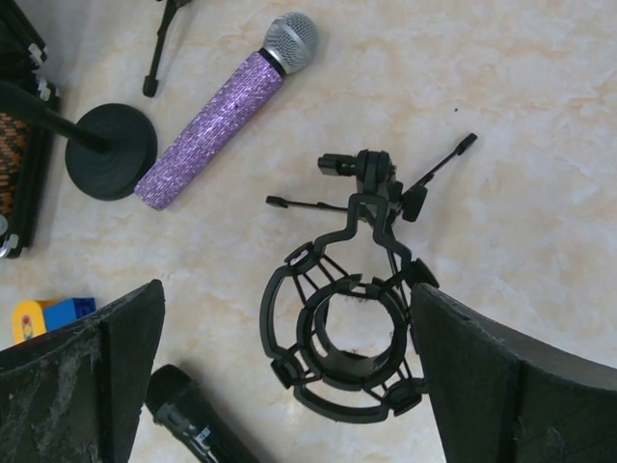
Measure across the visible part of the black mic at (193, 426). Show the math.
Physical span: about 3.7 cm
Endpoints: (178, 439), (213, 411)
Span in pixels = sqrt((213 - 178)^2 + (439 - 411)^2) = 45 px
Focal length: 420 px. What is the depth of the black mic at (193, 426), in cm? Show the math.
Distance from the camera = focal length * physical span / span in pixels = 420 * 3.7 / 45 = 34.5 cm
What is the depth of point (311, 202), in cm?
40.7
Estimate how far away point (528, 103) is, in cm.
37.5
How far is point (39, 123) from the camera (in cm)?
36.4
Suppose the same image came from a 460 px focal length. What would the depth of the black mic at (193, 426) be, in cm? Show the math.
Distance from the camera = focal length * physical span / span in pixels = 460 * 3.7 / 45 = 37.8 cm
